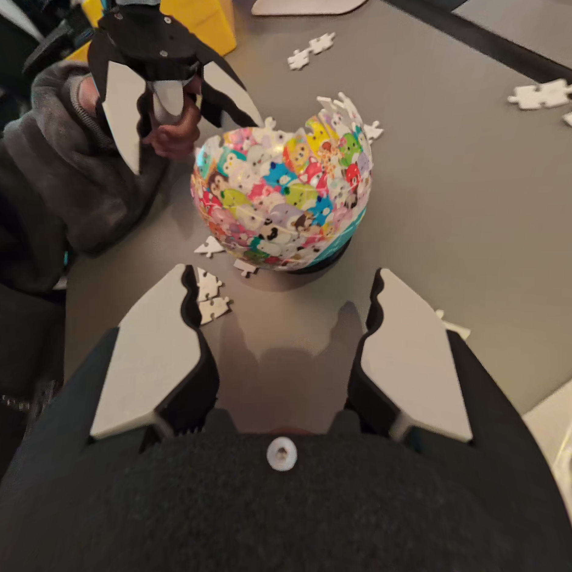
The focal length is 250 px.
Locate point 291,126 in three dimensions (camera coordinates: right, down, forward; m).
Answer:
(0.007, -0.199, 0.305)

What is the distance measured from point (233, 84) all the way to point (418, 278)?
25.1 cm

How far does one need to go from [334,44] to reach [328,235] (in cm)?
34.2

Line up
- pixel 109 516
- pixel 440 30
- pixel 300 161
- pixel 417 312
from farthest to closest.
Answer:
1. pixel 440 30
2. pixel 300 161
3. pixel 417 312
4. pixel 109 516

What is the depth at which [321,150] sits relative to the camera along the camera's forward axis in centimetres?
12.7

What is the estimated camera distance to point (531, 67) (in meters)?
0.22

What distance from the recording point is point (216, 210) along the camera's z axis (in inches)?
5.75

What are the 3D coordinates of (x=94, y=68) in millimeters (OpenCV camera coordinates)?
(-149, -169, 189)

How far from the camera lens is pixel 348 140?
0.14m

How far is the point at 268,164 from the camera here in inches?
4.92

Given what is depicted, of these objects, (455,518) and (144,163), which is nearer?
(455,518)

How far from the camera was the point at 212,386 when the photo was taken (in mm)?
77

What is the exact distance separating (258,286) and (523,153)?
9.83 inches

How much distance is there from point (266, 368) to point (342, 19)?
18.45 inches

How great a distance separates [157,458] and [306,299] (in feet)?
0.60

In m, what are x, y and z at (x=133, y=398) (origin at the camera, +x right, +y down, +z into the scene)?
(-0.039, 0.029, 0.063)

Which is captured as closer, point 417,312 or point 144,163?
point 417,312

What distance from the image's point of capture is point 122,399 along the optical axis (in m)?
0.06

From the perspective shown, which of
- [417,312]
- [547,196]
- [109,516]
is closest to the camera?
[109,516]

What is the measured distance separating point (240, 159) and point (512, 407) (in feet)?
0.47

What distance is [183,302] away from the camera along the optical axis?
95mm

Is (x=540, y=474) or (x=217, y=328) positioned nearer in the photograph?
(x=540, y=474)

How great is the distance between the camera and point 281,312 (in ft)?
0.75
